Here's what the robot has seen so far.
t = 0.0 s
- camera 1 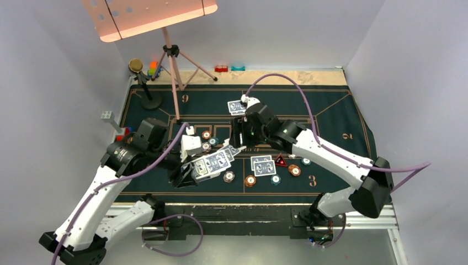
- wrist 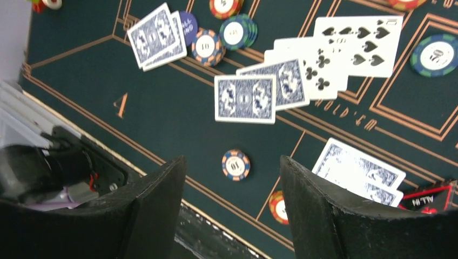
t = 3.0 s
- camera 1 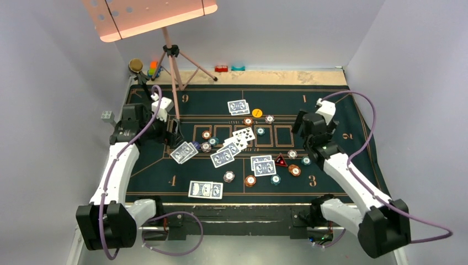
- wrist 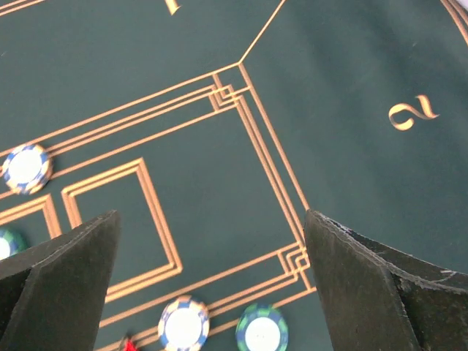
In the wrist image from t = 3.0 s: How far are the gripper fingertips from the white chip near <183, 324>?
About 13.7 cm.

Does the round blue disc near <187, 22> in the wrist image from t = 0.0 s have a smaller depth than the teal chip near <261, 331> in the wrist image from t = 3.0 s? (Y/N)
N.

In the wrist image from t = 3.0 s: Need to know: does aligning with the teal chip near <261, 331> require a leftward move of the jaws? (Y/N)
N.

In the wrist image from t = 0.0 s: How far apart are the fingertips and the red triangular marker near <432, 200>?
About 24.7 cm.

